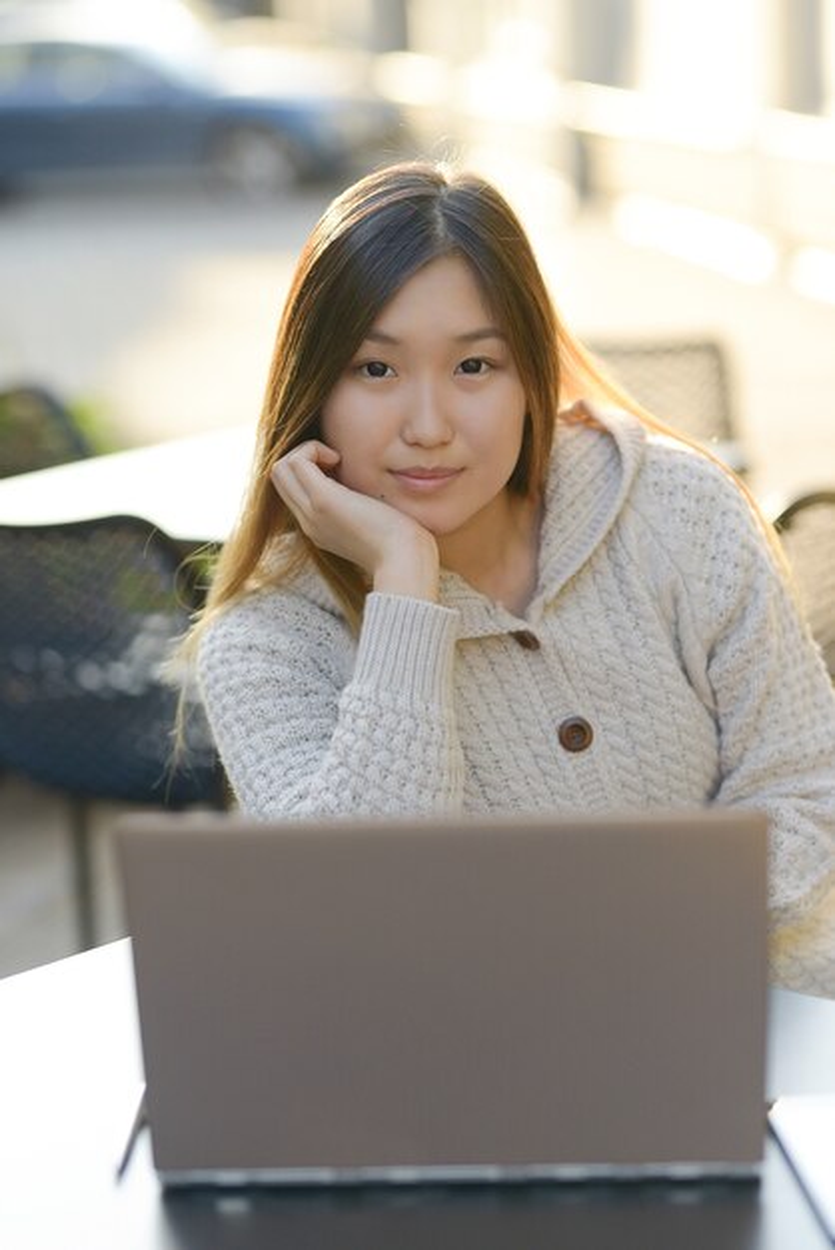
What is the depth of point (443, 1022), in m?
1.672
